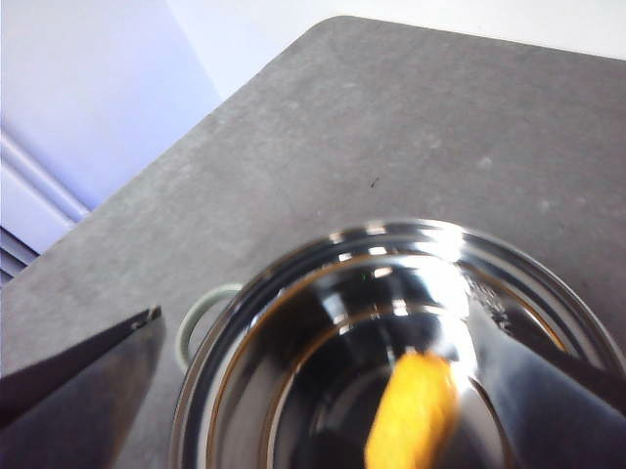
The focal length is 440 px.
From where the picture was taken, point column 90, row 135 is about 116.0 cm away.
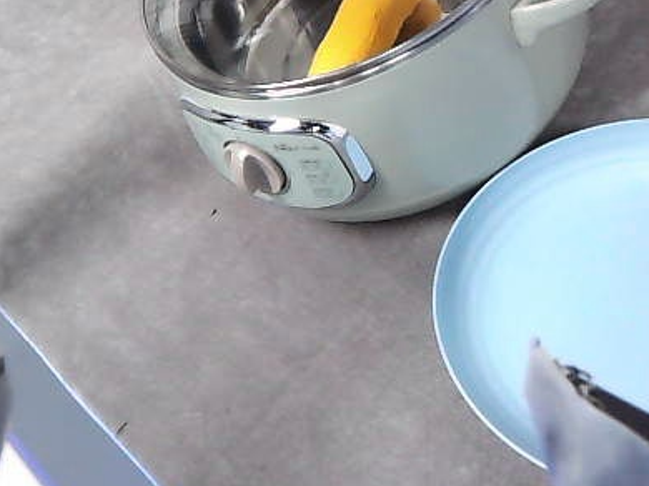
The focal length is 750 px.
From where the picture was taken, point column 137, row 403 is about 46.0 cm away.
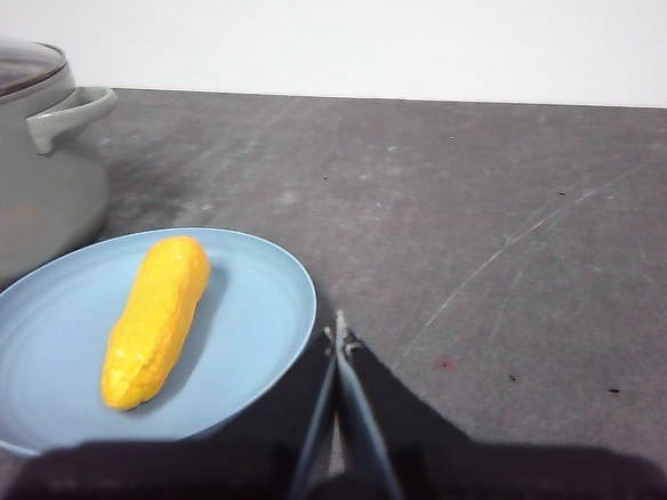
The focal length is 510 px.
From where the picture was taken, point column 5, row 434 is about 24.6 cm away.
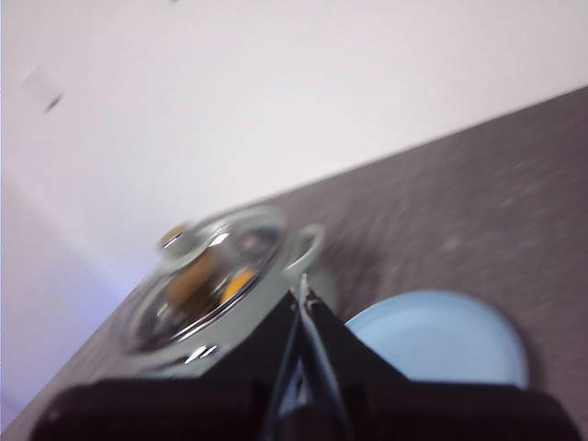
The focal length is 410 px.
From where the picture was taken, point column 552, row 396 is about 30.2 cm away.
